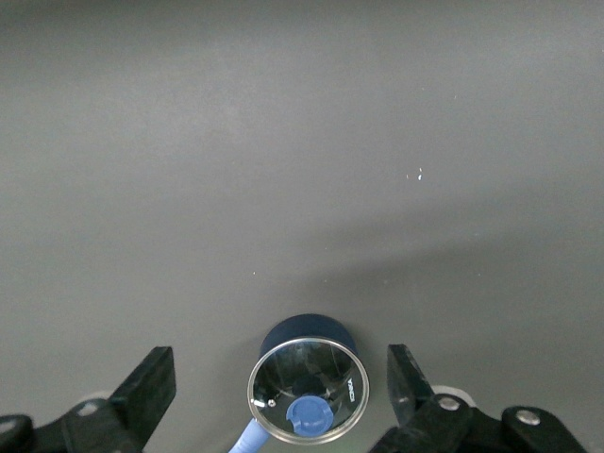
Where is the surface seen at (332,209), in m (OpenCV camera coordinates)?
(0.041, -0.030, 0.542)

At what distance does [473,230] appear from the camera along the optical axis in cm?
55.2

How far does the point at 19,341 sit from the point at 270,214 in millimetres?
452

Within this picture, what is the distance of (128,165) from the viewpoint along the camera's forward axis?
0.523 meters

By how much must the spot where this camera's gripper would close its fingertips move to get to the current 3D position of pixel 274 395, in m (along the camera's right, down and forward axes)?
(-0.034, 0.177, 0.363)

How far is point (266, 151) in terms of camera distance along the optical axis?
522 millimetres

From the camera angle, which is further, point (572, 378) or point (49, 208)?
point (572, 378)

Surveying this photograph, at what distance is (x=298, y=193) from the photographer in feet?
1.758

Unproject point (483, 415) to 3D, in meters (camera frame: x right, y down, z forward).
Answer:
(0.053, 0.054, 0.107)

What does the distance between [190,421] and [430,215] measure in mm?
520

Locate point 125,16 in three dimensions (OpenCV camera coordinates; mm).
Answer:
(-238, -284, 481)

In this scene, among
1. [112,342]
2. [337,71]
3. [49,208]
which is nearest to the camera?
[337,71]

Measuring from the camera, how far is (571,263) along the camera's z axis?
1.858 ft

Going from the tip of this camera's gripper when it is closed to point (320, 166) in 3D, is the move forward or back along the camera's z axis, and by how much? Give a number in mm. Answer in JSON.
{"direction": "forward", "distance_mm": 364}

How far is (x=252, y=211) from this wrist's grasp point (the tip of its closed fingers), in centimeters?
39.3

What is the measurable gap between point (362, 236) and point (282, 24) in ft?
1.034

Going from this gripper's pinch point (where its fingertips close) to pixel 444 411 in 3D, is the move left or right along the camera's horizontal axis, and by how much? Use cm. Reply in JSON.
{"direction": "right", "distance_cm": 4.9}

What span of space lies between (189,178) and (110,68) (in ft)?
0.587

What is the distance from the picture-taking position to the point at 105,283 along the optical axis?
0.560 meters

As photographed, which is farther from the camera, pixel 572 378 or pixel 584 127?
pixel 572 378

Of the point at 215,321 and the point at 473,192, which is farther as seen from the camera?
the point at 215,321

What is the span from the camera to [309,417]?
0.468 m

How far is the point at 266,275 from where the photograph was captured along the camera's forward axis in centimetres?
56.2

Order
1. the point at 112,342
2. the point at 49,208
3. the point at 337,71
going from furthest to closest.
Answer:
the point at 112,342, the point at 49,208, the point at 337,71

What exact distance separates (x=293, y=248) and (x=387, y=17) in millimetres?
345

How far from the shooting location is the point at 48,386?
0.596 meters

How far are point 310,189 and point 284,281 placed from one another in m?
0.148
